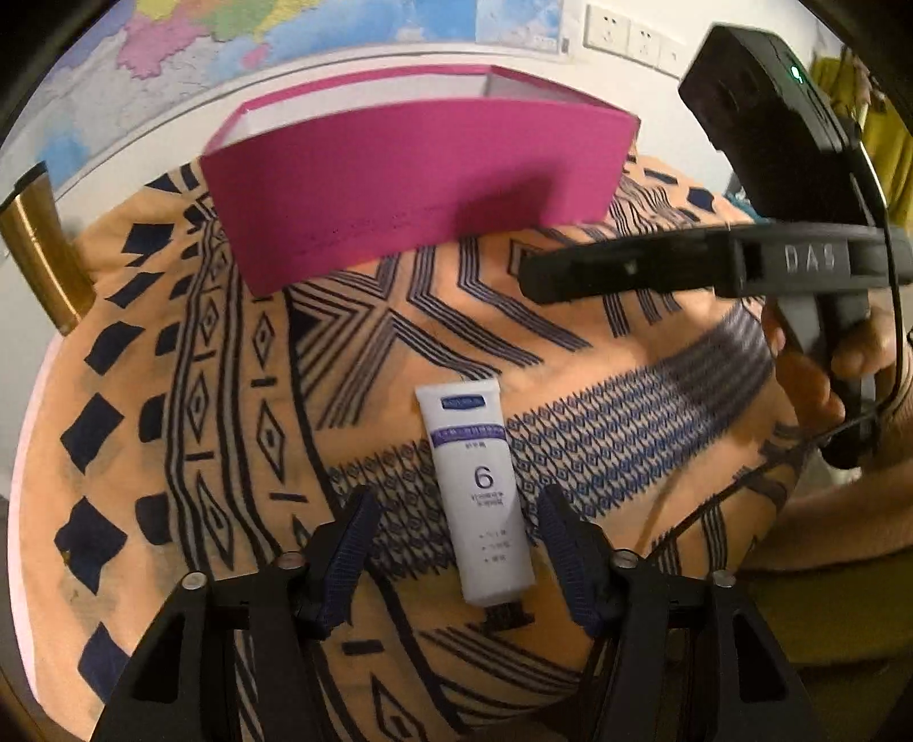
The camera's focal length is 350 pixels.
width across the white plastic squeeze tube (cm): 3
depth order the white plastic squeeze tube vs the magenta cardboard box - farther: magenta cardboard box
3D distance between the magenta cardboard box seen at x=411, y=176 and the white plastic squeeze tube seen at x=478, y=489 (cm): 17
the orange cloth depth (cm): 15
